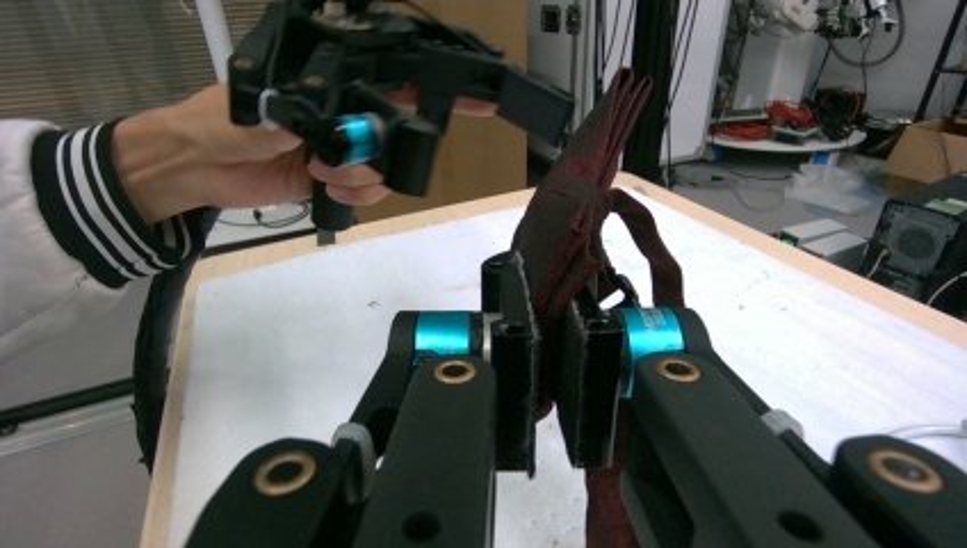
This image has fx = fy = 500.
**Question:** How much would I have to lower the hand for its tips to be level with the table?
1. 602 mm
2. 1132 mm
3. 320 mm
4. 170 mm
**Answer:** 4

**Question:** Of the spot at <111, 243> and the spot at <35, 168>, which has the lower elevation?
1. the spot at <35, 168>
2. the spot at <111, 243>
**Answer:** 2

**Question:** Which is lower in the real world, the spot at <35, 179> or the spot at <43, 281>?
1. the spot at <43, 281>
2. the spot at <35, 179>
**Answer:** 1

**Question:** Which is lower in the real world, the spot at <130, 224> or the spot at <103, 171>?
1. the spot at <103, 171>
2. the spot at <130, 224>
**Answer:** 2

